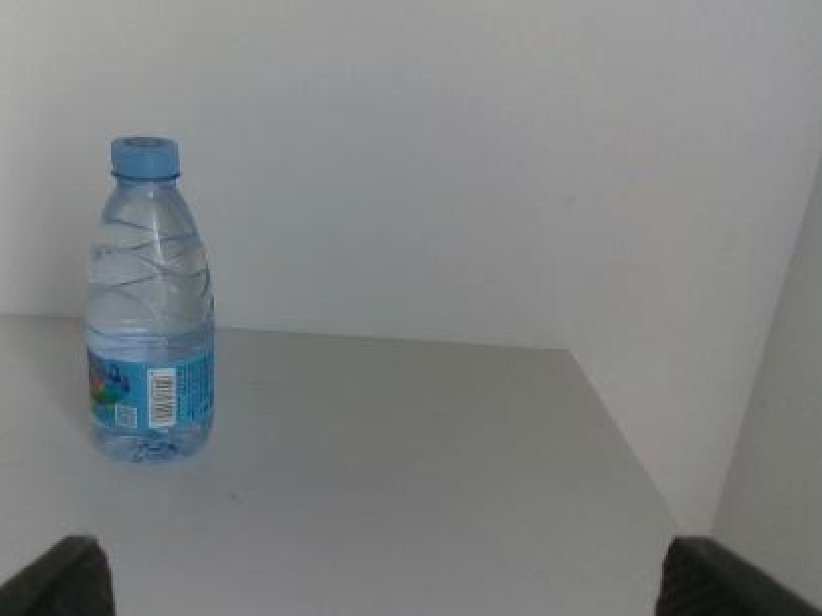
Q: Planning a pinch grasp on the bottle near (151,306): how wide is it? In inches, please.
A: That'd be about 2.5 inches.
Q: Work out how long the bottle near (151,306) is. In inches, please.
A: 6.7 inches, roughly.
